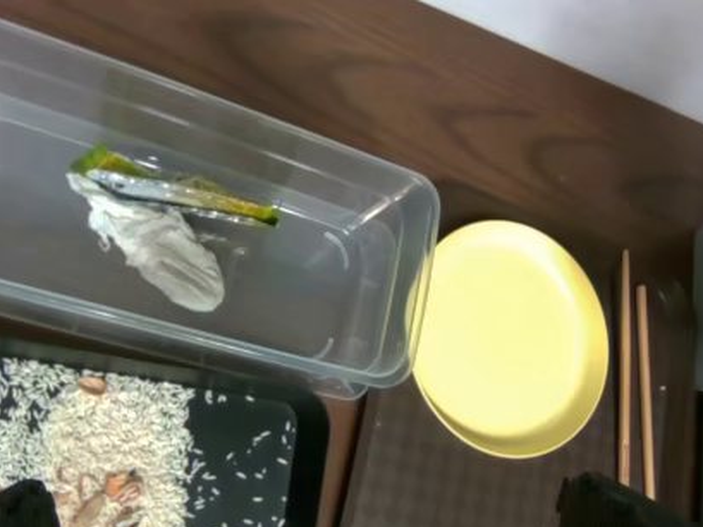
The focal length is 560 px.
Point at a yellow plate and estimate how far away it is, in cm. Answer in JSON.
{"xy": [511, 368], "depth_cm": 45.0}
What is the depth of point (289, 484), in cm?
38.4
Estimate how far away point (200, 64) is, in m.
0.420
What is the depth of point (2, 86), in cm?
35.6
